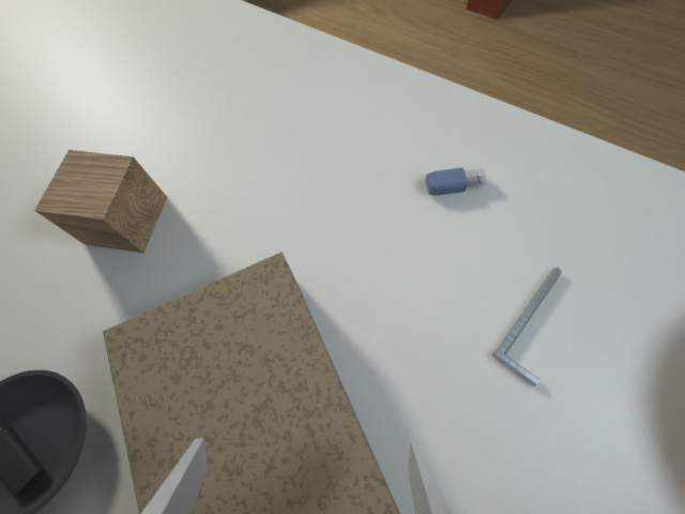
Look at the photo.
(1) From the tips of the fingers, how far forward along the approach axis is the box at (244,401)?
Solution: About 50 mm.
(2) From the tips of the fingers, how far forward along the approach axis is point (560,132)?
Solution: About 206 mm.
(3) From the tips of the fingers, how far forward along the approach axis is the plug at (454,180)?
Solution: About 170 mm.
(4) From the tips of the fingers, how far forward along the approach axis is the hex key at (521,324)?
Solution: About 104 mm.
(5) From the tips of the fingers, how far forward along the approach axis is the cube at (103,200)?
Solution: About 135 mm.
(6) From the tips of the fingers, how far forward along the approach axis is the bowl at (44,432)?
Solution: About 84 mm.
